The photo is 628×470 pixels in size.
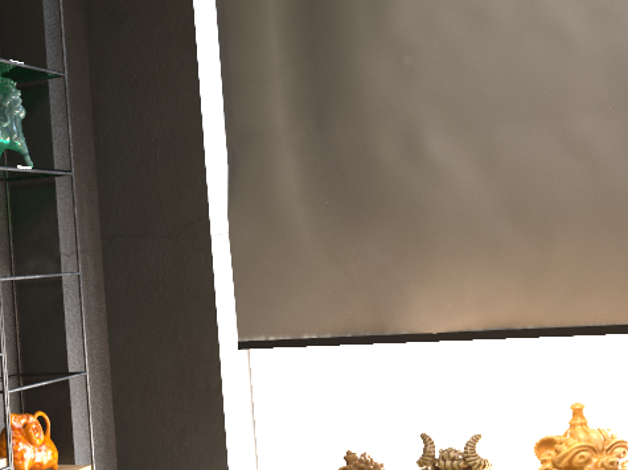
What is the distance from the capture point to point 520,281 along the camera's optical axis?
3752 mm

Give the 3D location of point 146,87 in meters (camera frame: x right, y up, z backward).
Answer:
(-0.60, 0.53, -4.15)

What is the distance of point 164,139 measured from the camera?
163 inches

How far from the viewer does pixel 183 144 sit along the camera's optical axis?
13.5 feet

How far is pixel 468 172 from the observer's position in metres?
3.79

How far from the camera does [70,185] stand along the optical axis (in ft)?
13.2

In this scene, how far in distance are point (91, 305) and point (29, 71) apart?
87 centimetres

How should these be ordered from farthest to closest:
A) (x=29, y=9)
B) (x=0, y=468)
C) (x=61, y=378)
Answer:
1. (x=29, y=9)
2. (x=61, y=378)
3. (x=0, y=468)

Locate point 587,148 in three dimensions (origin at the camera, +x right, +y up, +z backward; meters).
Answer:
(0.83, 0.27, -3.69)

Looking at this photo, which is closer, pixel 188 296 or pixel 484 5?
pixel 484 5

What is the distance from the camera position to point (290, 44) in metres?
4.00

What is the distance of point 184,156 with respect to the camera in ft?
13.5

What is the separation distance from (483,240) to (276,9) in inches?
41.4

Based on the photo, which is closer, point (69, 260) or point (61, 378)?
point (61, 378)

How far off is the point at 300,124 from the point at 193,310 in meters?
0.75

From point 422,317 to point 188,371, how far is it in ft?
2.82

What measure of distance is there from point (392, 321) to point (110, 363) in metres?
1.06

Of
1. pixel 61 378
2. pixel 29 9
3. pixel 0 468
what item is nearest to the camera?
pixel 0 468

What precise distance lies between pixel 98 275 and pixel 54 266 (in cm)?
26

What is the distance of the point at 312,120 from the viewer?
396cm

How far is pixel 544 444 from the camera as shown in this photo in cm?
309

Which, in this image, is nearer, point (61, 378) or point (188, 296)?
point (61, 378)

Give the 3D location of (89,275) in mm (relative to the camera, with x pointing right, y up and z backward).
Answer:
(-799, -144, -4109)
